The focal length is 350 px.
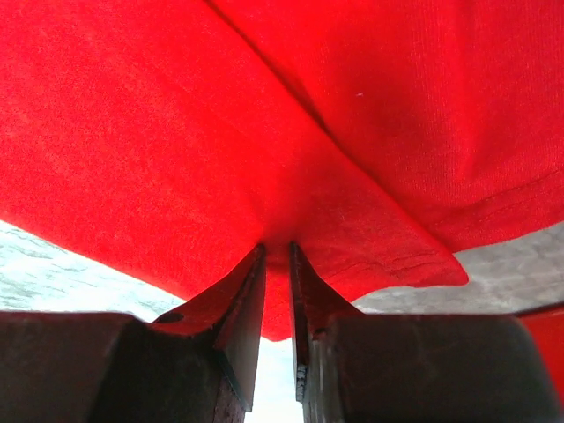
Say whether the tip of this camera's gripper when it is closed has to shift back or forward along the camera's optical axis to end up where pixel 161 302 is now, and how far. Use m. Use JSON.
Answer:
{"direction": "forward", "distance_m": 0.041}

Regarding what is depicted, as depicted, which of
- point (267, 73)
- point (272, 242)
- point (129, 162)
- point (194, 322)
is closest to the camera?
point (194, 322)

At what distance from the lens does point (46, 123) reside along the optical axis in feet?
0.34

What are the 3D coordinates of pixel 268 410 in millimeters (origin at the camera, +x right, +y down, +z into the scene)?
(-23, 227, 388)

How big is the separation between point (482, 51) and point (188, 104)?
8.1 cm

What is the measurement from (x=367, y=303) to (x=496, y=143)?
0.11m

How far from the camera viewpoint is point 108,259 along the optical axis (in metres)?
0.15

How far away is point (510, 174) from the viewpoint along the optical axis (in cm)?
11.1

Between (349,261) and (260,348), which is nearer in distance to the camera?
(349,261)

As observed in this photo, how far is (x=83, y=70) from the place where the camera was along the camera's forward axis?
0.297 ft

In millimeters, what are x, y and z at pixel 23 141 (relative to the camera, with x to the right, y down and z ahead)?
(-83, -21, 106)

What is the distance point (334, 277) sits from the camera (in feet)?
0.51

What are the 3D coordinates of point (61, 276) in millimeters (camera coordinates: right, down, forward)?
(-115, 34, 173)

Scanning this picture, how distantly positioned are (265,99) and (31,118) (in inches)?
2.74

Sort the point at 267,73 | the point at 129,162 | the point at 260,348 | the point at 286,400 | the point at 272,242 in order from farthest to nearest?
the point at 286,400, the point at 260,348, the point at 272,242, the point at 129,162, the point at 267,73

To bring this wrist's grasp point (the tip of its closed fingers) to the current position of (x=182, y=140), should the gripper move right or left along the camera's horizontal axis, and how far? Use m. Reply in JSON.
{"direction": "left", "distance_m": 0.028}

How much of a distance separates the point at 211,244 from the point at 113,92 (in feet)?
0.23

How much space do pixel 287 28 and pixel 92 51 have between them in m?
0.05

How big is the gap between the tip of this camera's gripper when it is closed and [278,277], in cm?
1.4

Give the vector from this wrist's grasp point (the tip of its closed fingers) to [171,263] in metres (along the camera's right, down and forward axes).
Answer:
(-0.046, 0.005, 0.002)

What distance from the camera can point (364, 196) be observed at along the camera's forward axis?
0.12 meters

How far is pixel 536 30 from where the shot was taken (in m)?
0.08

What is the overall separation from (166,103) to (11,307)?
0.19 m

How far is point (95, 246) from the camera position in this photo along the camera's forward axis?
0.14 meters

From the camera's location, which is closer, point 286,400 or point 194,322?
point 194,322

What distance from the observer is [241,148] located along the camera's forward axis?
110 mm

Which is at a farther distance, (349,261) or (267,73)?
(349,261)
